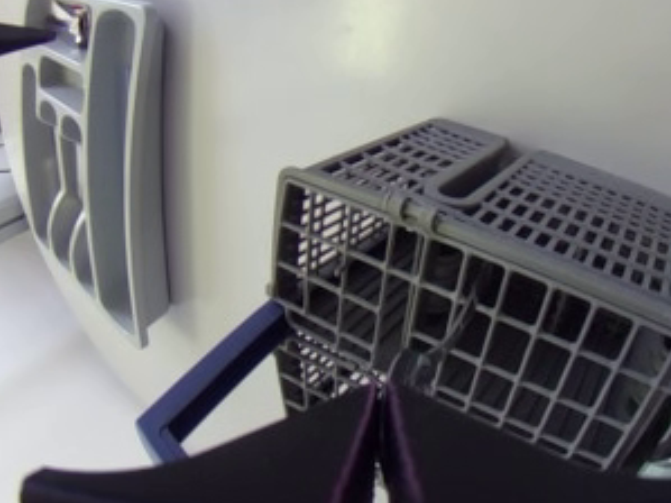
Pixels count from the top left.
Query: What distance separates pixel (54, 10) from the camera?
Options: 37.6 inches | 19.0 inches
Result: 19.0 inches
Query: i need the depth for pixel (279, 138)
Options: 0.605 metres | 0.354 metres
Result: 0.354 metres
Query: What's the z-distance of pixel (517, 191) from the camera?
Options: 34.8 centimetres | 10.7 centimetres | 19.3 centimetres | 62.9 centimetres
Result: 19.3 centimetres
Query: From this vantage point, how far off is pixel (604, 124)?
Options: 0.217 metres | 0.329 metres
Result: 0.217 metres
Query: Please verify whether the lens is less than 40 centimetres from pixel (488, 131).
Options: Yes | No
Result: Yes
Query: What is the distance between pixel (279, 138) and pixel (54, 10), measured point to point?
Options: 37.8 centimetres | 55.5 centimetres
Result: 37.8 centimetres
